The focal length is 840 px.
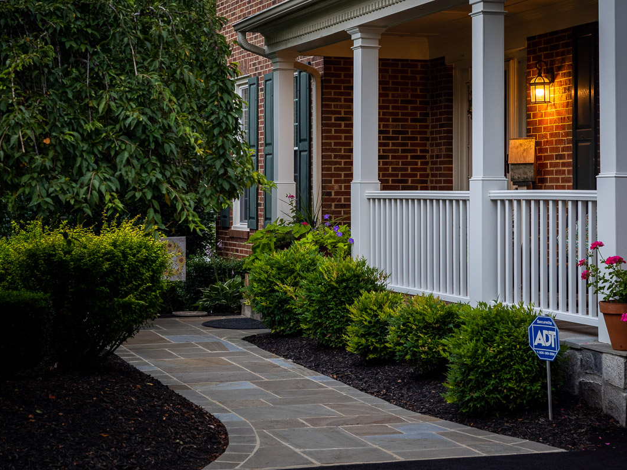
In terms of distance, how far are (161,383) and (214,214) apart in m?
7.09

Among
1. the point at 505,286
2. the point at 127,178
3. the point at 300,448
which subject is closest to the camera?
the point at 127,178

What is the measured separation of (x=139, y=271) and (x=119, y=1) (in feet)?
9.42

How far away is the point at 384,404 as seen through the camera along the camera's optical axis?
21.1ft

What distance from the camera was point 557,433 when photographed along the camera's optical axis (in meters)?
5.38

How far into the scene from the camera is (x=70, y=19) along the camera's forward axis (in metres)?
4.44

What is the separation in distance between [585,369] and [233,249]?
8816mm

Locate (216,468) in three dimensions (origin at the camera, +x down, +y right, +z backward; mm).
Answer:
(1315, -546, -4720)

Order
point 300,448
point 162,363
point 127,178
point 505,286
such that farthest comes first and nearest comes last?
point 162,363 > point 505,286 > point 300,448 > point 127,178

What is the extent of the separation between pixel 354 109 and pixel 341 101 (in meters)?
2.55

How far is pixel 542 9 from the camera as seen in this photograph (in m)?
8.86

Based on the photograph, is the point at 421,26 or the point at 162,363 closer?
the point at 162,363

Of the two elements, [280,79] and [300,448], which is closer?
[300,448]

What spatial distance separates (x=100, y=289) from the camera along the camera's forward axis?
267 inches

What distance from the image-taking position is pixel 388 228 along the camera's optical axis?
8572 millimetres

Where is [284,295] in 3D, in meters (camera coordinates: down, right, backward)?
(0.66, -0.32, -9.18)

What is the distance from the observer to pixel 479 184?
6867 millimetres

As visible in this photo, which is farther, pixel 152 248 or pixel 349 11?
pixel 349 11

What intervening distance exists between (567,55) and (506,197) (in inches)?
119

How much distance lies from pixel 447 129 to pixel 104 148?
7.45m

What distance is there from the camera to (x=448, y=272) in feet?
24.6

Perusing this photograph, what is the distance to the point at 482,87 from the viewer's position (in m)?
6.79

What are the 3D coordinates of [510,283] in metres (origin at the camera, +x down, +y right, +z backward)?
(0.39, 1.57, -6.69)
